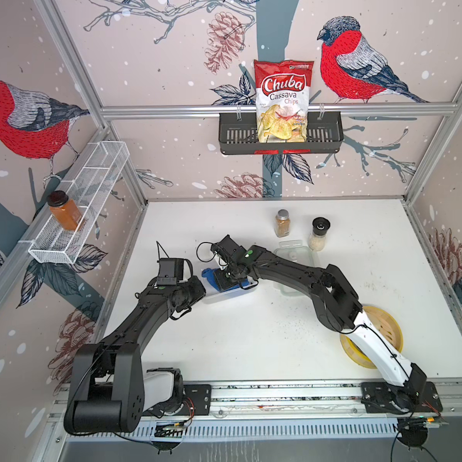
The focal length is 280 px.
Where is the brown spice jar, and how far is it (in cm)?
(282, 222), 104.0 cm
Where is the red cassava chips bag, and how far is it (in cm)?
(282, 87), 86.5 cm
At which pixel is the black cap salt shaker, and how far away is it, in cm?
(320, 225), 98.8 cm
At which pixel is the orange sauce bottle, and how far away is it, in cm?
(64, 211), 67.2 cm
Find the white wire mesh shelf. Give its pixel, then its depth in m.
(89, 183), 0.853 m
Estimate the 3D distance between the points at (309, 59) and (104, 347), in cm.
91.9
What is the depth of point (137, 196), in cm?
121.9
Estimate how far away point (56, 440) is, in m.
0.694
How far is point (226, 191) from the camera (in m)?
1.257
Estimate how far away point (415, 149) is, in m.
1.124
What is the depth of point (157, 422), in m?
0.726
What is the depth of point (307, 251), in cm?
105.6
